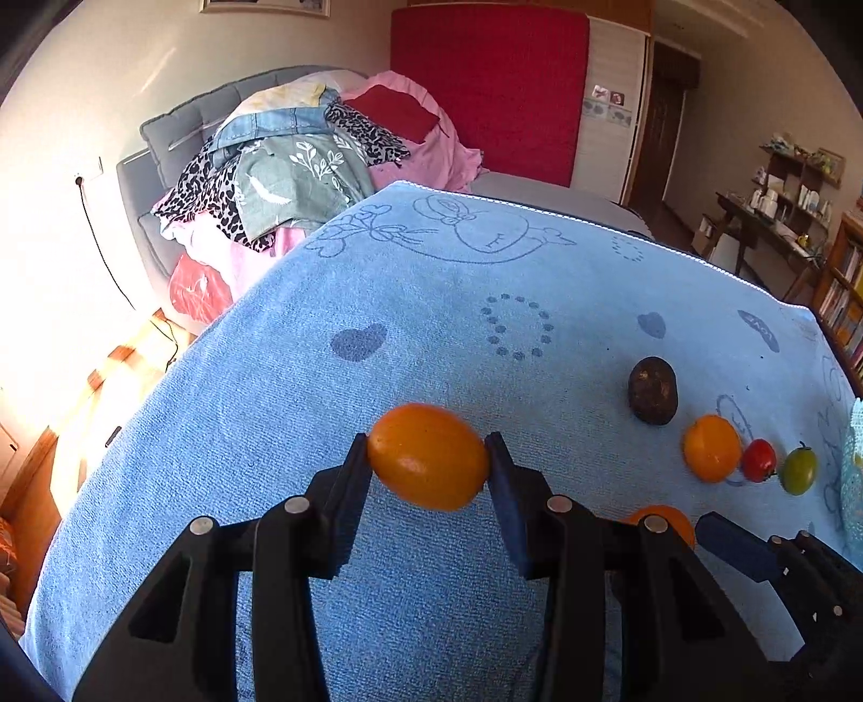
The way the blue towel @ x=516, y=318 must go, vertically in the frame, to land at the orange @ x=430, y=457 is down.
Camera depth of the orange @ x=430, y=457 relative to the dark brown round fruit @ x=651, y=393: closer.
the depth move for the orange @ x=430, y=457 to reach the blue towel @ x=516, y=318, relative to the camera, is farther
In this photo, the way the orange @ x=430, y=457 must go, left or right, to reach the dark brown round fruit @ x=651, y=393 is right.
